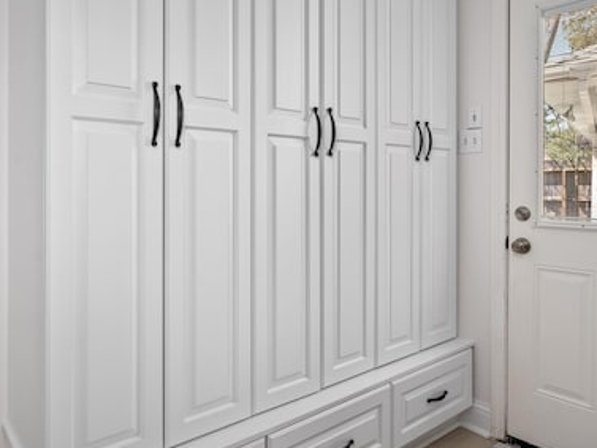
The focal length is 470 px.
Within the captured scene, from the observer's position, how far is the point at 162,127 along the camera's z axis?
1335mm

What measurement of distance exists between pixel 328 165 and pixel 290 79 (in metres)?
0.35

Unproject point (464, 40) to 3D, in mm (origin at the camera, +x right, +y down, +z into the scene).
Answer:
(859, -958, 2442)

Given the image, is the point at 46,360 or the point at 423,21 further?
the point at 423,21

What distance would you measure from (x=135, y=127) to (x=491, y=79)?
5.97 ft

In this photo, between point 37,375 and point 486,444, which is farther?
point 486,444

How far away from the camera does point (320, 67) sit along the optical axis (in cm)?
176

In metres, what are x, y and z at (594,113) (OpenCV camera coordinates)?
(1.27, -0.48, 2.07)

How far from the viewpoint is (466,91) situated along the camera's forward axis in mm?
2453

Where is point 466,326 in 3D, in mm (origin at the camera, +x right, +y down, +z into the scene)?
(864, 525, 2533)

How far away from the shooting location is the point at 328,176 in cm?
181

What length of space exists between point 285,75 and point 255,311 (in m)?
0.82

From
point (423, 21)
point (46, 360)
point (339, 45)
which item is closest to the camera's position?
point (46, 360)

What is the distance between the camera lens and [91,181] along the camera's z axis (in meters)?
1.23

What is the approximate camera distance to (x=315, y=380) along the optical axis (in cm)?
181

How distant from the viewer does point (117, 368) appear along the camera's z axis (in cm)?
131

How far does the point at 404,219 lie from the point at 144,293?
4.06 feet

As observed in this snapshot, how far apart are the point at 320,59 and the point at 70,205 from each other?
1.04 m

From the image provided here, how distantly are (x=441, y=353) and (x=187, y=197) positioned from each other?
59.1 inches

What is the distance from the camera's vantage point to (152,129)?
1.31 m

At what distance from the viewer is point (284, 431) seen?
63.9 inches

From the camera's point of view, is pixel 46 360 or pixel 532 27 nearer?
pixel 46 360

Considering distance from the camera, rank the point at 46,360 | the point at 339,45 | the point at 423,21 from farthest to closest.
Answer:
the point at 423,21 → the point at 339,45 → the point at 46,360
